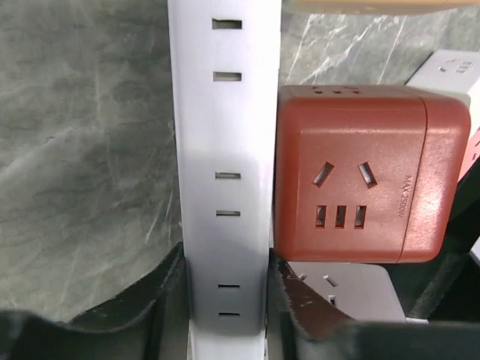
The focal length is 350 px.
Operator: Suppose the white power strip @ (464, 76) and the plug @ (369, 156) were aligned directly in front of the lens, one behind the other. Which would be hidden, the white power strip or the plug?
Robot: the white power strip
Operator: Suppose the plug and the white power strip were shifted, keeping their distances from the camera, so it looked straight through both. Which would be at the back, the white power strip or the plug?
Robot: the white power strip
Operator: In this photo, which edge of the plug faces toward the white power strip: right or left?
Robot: right
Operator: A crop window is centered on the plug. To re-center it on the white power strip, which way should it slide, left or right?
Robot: right
